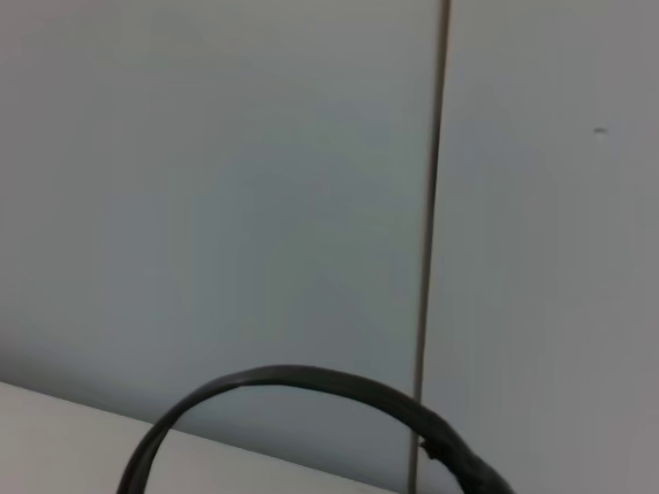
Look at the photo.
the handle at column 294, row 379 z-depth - 45 centimeters
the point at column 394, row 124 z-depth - 39 centimeters
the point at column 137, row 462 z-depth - 42 centimeters
